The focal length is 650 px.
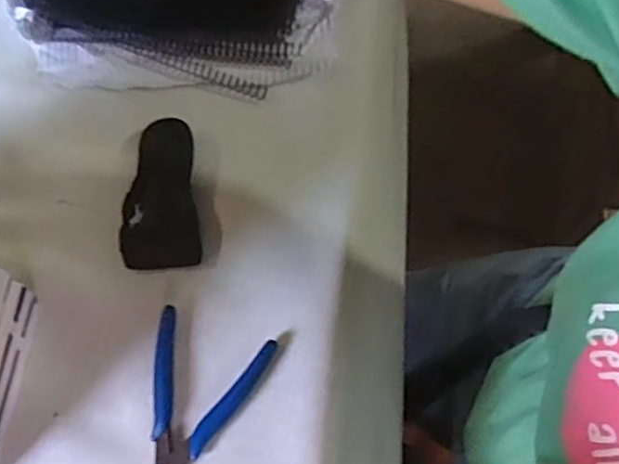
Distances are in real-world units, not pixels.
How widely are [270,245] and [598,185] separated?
916 millimetres

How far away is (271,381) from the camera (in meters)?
0.43

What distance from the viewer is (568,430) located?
1.059 ft

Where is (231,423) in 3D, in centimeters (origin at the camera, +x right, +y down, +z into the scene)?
(-5.2, 12.8, 42.7)

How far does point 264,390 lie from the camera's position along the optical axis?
433mm

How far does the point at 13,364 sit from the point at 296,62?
32.2 cm

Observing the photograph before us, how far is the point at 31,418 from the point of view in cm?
44.1

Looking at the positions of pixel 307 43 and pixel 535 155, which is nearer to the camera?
pixel 307 43

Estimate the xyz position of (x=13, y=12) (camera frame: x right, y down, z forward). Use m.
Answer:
(-0.253, -0.187, 0.542)

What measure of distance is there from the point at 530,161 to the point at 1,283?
98.2 cm

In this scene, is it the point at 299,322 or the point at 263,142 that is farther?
the point at 263,142

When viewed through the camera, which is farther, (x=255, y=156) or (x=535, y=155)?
(x=535, y=155)

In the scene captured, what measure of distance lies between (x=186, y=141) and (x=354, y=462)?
10.60 inches

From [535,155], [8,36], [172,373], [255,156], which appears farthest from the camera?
[535,155]

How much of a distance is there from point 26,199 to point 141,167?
106 millimetres

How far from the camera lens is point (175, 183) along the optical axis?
494mm

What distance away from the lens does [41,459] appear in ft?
1.40

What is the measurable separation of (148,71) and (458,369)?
0.36 meters

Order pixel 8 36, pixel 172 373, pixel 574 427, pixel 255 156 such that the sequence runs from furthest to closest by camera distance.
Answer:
1. pixel 8 36
2. pixel 255 156
3. pixel 172 373
4. pixel 574 427

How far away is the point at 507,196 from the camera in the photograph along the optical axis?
124.1 cm

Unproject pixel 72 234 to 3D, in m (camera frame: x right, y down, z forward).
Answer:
(-0.191, 0.002, 0.509)

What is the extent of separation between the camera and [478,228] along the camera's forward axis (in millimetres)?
1291

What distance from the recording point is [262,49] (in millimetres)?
544
